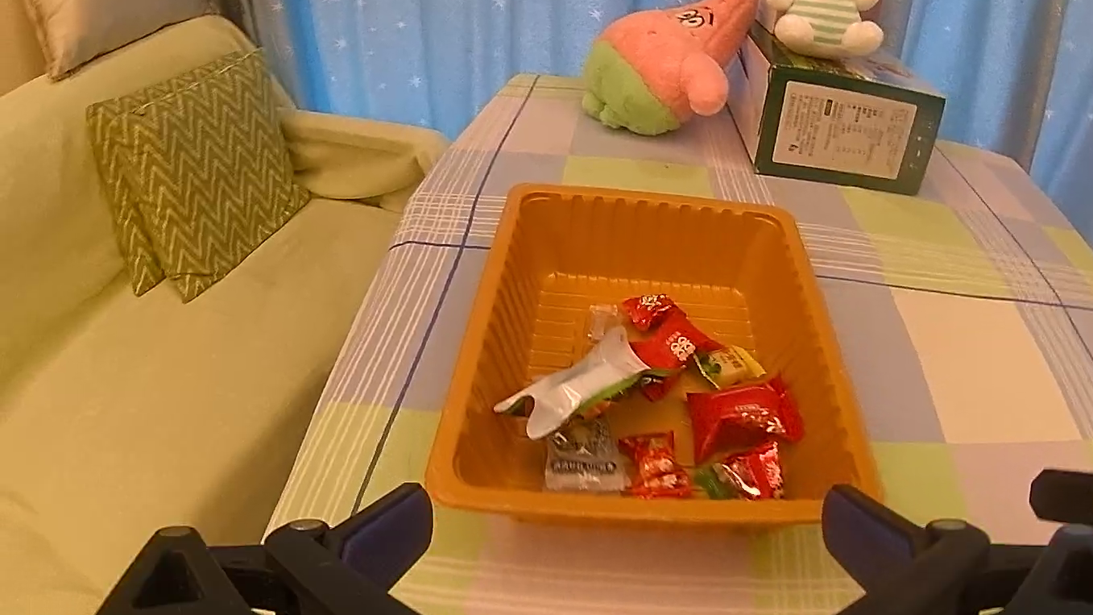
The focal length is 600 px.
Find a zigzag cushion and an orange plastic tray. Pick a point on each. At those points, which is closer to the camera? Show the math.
Zigzag cushion: at (194, 162), depth ~ 84.2 cm
Orange plastic tray: at (570, 249), depth ~ 46.0 cm
Compare the depths: 46.0 < 84.2
Closer: orange plastic tray
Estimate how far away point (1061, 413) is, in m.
0.405
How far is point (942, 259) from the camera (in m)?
0.544
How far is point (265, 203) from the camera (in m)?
1.015
